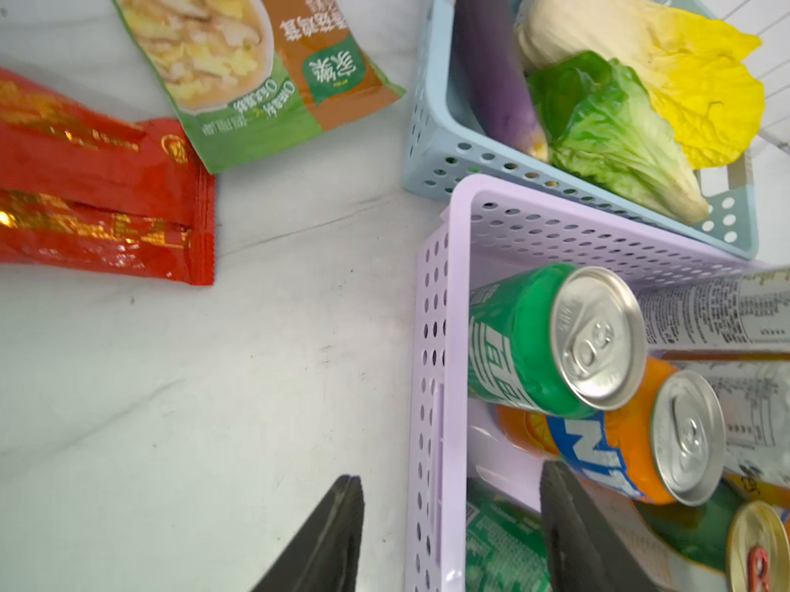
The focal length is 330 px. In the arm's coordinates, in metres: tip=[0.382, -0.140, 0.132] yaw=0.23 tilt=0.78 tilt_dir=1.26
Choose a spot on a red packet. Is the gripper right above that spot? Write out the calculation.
Red packet: pixel (72, 188)
Where the gripper would land: (340, 420)
Error right in the image ~ -0.121 m
Error up in the image ~ 0.100 m
Image right, in the arm's axes = (cos(yaw), sin(yaw)) = (cos(0.23), sin(0.23)) = (0.974, 0.228)
Image up, in the arm's axes = (-sin(yaw), cos(yaw)) = (-0.228, 0.974)
Move = error right * image right + error up * image up = -0.121 * (0.974, 0.228) + 0.100 * (-0.228, 0.974) = (-0.141, 0.070) m
New position = tip + move = (0.382, -0.140) + (-0.141, 0.070) = (0.241, -0.070) m
Length of the move = sqrt((-0.141)**2 + 0.070**2) = 0.157 m
Lined up (within 0.02 m)? 0.157 >= 0.02, so no
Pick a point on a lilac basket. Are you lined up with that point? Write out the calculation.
Lilac basket: pixel (510, 229)
Where the gripper would land: (340, 420)
Error right in the image ~ 0.084 m
Error up in the image ~ 0.106 m
Image right, in the arm's axes = (cos(yaw), sin(yaw)) = (cos(0.23), sin(0.23)) = (0.974, 0.228)
Image up, in the arm's axes = (-sin(yaw), cos(yaw)) = (-0.228, 0.974)
Move = error right * image right + error up * image up = 0.084 * (0.974, 0.228) + 0.106 * (-0.228, 0.974) = (0.058, 0.122) m
New position = tip + move = (0.382, -0.140) + (0.058, 0.122) = (0.440, -0.018) m
Length of the move = sqrt(0.058**2 + 0.122**2) = 0.135 m
Lined up (within 0.02 m)? 0.135 >= 0.02, so no
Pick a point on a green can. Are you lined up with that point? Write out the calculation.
Green can: pixel (556, 321)
Where the gripper would land: (340, 420)
Error right in the image ~ 0.057 m
Error up in the image ~ 0.046 m
Image right, in the arm's axes = (cos(yaw), sin(yaw)) = (cos(0.23), sin(0.23)) = (0.974, 0.228)
Image up, in the arm's axes = (-sin(yaw), cos(yaw)) = (-0.228, 0.974)
Move = error right * image right + error up * image up = 0.057 * (0.974, 0.228) + 0.046 * (-0.228, 0.974) = (0.045, 0.058) m
New position = tip + move = (0.382, -0.140) + (0.045, 0.058) = (0.427, -0.082) m
Length of the move = sqrt(0.045**2 + 0.058**2) = 0.073 m
Lined up (within 0.02 m)? 0.073 >= 0.02, so no
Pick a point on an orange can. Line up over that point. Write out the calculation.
Orange can: pixel (649, 449)
Where the gripper would land: (340, 420)
Error right in the image ~ 0.108 m
Error up in the image ~ -0.004 m
Image right, in the arm's axes = (cos(yaw), sin(yaw)) = (cos(0.23), sin(0.23)) = (0.974, 0.228)
Image up, in the arm's axes = (-sin(yaw), cos(yaw)) = (-0.228, 0.974)
Move = error right * image right + error up * image up = 0.108 * (0.974, 0.228) + (-0.004) * (-0.228, 0.974) = (0.106, 0.021) m
New position = tip + move = (0.382, -0.140) + (0.106, 0.021) = (0.488, -0.119) m
Length of the move = sqrt(0.106**2 + 0.021**2) = 0.108 m
Lined up before the move (within 0.02 m)? 0.108 >= 0.02, so no
